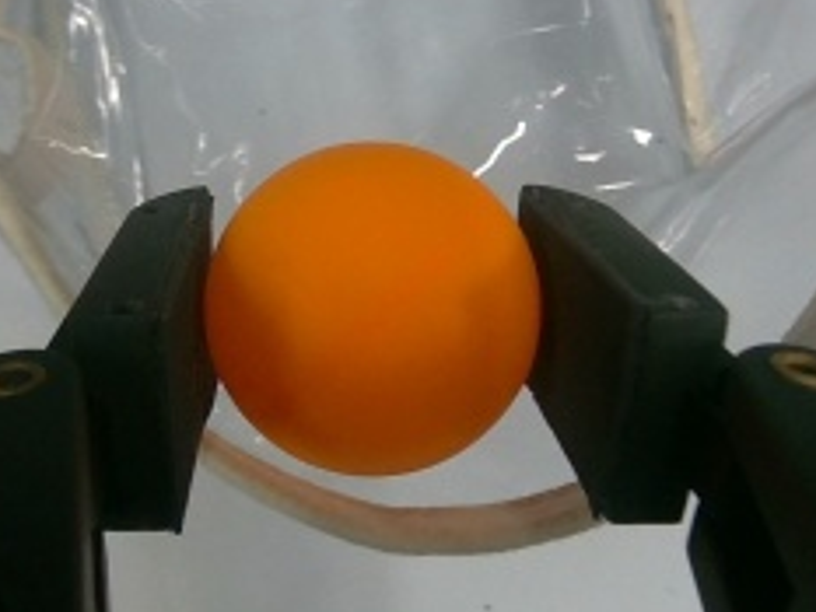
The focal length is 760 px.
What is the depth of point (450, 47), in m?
0.31
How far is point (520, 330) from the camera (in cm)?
9.2
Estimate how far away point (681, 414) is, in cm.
7.7
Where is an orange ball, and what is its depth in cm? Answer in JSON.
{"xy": [369, 295], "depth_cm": 8.8}
